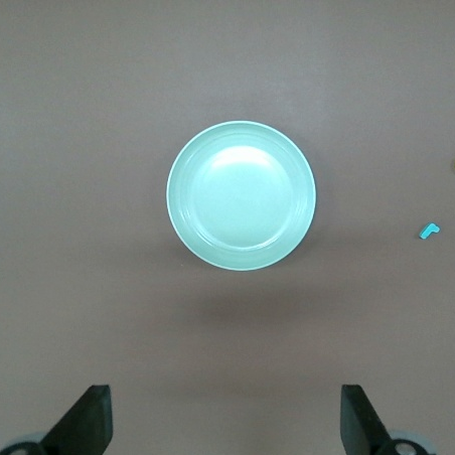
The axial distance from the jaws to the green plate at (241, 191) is 38.2cm.
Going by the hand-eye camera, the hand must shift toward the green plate up.
